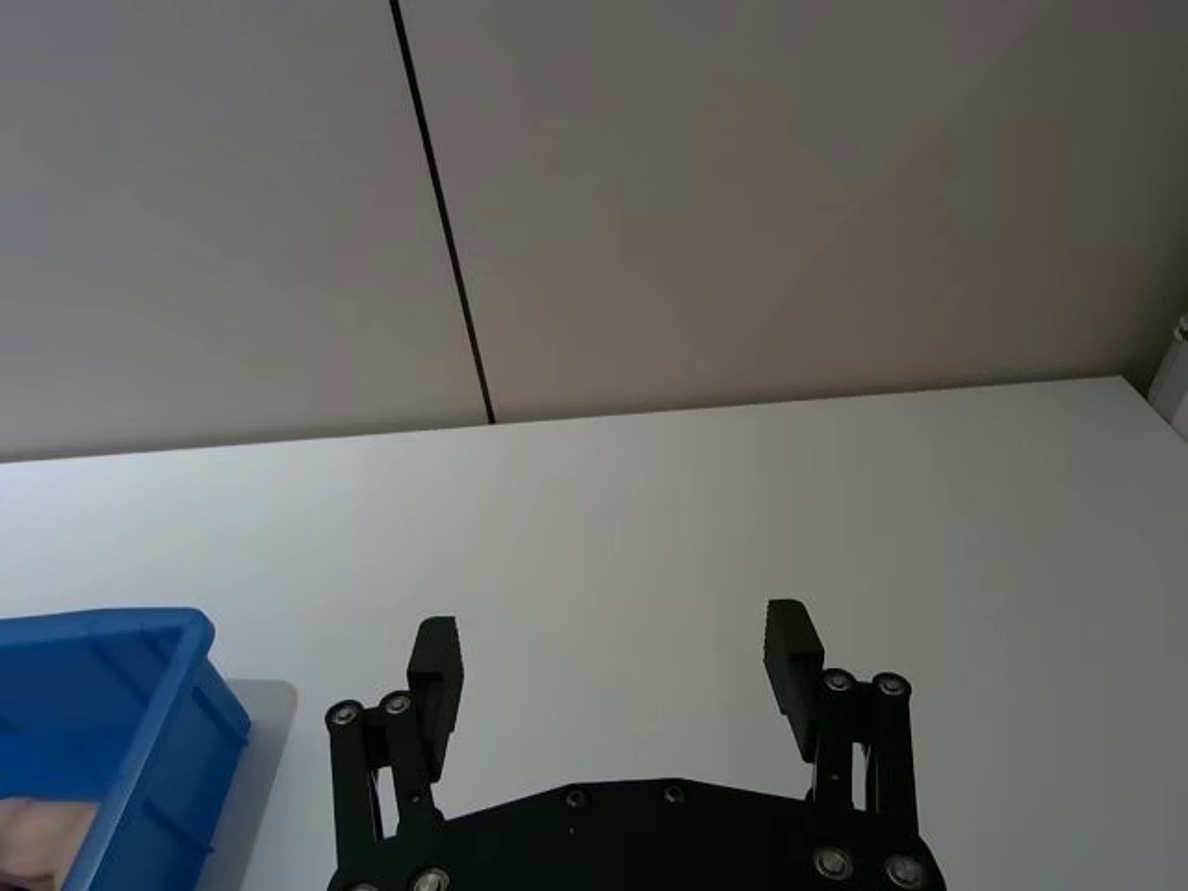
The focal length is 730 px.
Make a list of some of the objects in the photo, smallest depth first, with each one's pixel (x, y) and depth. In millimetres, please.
- blue plastic bin: [125, 711], 340 mm
- beige object: [652, 203], 412 mm

